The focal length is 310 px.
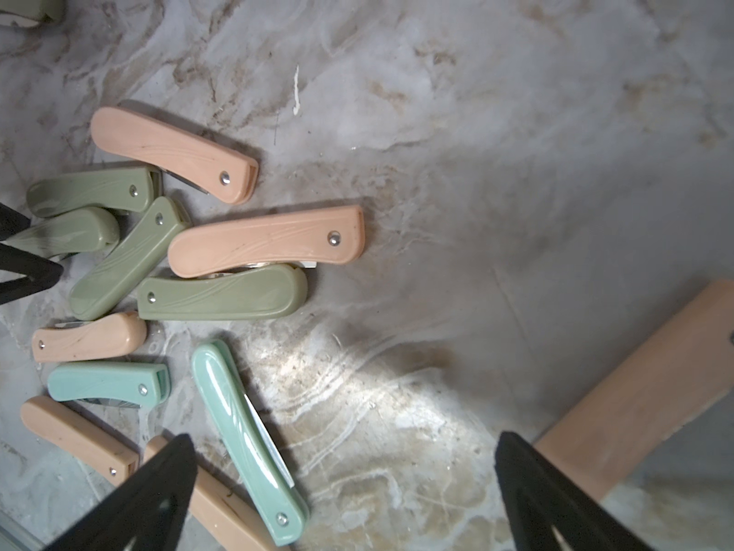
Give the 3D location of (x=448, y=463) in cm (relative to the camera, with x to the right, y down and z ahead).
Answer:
(3.2, 7.0, 12.6)

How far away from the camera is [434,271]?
12.1cm

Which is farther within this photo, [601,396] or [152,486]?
[601,396]

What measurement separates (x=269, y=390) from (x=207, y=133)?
12.0 cm

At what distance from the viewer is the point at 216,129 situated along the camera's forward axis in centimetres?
14.3

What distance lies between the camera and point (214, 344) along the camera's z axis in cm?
14.5

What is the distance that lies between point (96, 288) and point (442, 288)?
0.182 meters

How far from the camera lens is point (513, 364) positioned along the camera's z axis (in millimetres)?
117

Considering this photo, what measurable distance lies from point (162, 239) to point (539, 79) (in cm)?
17.0

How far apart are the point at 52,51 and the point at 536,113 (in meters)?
0.259

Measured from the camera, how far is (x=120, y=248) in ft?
0.509

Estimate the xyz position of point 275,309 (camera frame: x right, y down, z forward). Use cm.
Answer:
(-4.0, 1.3, 13.1)

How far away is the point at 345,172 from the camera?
0.127 m

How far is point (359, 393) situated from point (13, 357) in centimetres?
26.4

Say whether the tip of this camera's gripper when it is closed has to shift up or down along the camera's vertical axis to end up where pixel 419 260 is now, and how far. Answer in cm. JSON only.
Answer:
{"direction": "up", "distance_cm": 5.6}

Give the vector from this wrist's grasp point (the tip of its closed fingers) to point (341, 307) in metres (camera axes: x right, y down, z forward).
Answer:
(-0.006, -0.037, 0.038)

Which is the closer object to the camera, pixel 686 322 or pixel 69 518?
pixel 686 322

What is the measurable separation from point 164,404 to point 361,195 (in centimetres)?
15.6

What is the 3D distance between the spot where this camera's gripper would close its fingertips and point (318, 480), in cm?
6.5

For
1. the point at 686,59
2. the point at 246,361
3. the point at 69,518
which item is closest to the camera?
the point at 686,59

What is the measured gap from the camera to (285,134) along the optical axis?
13.3 cm

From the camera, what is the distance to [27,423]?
19.1 cm

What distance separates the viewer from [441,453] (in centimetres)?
12.7

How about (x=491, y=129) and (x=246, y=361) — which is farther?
(x=246, y=361)

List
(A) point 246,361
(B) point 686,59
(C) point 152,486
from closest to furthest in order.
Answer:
1. (C) point 152,486
2. (B) point 686,59
3. (A) point 246,361

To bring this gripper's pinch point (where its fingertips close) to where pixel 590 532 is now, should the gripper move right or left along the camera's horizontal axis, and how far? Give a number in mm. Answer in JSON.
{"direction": "right", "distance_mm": 50}

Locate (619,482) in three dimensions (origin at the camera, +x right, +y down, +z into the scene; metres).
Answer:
(0.085, 0.066, 0.112)
